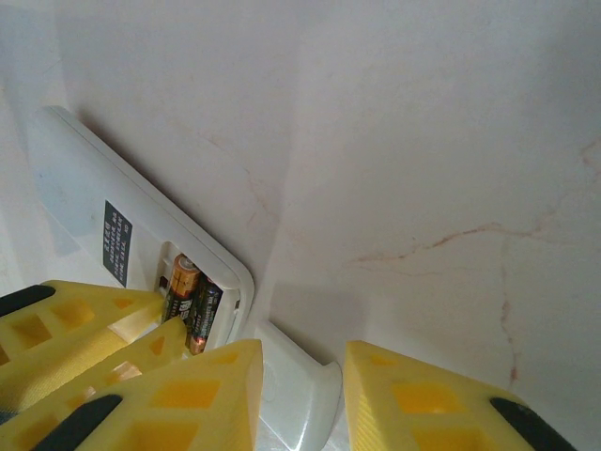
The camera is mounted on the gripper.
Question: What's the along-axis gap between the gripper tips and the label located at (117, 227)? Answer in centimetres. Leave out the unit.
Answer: 6.1

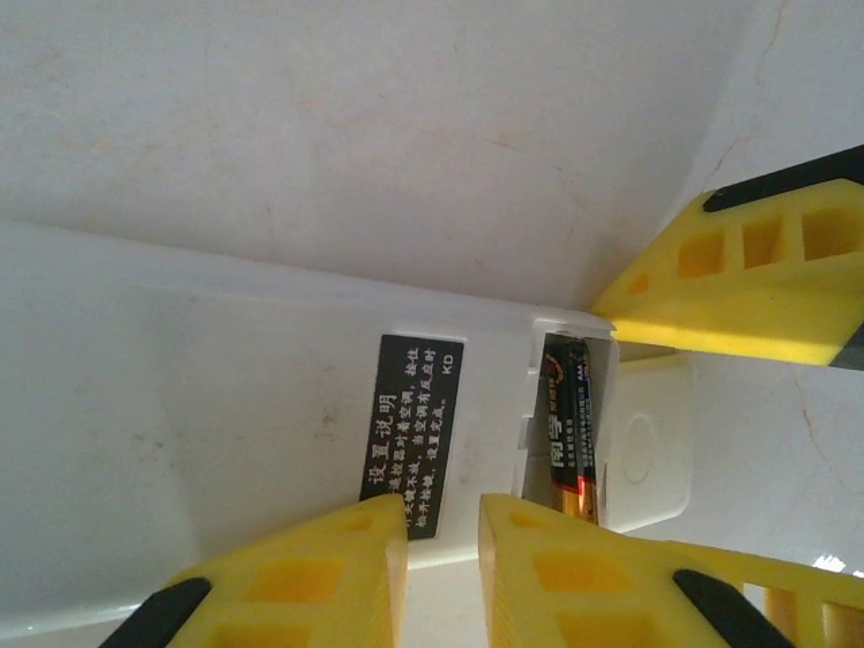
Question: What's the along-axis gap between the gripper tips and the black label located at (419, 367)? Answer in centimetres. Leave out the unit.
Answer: 1.2

